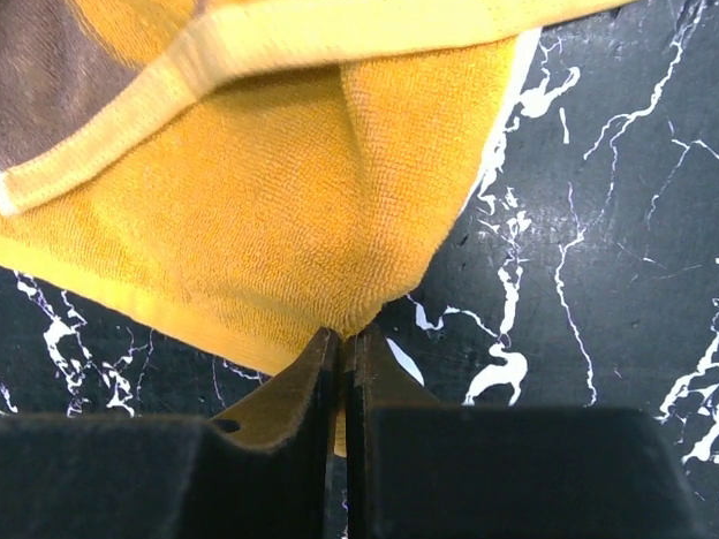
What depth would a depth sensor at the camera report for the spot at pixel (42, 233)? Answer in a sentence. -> The depth at the spot at pixel (42, 233) is 7.1 inches.
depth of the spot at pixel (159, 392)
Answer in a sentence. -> The spot at pixel (159, 392) lies at roughly 8.5 inches from the camera.
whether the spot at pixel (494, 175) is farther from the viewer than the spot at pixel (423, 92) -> yes
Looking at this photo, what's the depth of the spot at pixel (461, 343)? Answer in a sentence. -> From the lens, the spot at pixel (461, 343) is about 7.5 inches away.
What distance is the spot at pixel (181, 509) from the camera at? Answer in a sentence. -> The estimated depth of the spot at pixel (181, 509) from the camera is 1.3 inches.
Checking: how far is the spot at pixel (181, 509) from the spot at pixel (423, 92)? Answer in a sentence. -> distance from the spot at pixel (181, 509) to the spot at pixel (423, 92) is roughly 4.8 inches
